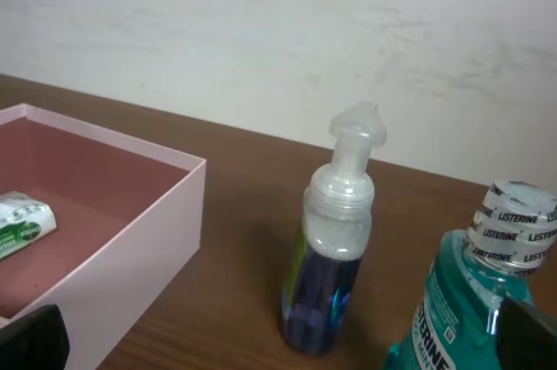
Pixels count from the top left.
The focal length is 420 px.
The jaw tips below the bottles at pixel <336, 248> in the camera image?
yes

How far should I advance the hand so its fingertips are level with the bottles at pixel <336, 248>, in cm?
13.9

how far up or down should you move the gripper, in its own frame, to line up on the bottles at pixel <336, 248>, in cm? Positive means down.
7.3

